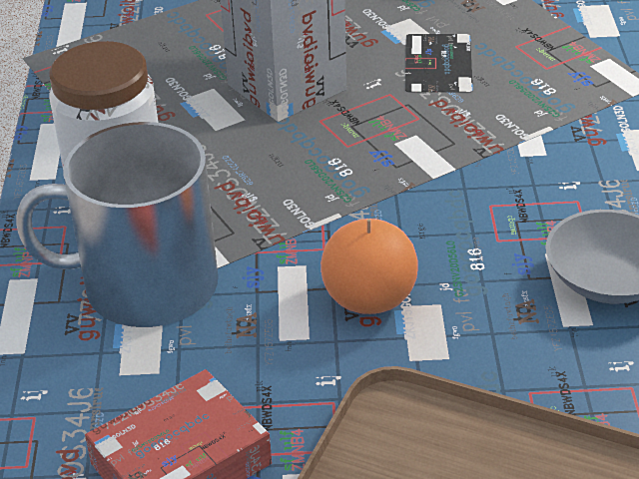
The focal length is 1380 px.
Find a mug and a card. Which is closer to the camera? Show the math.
Mug: pixel (138, 241), depth ~ 85.6 cm
Card: pixel (438, 63), depth ~ 113.1 cm
Compare the depths: 85.6 < 113.1
Closer to the camera: mug
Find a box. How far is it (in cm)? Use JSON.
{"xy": [182, 436], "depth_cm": 79.4}
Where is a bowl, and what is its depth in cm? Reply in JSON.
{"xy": [597, 254], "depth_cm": 94.0}
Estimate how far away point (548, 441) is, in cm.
81.5
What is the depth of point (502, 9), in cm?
119.4
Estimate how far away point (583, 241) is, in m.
0.94
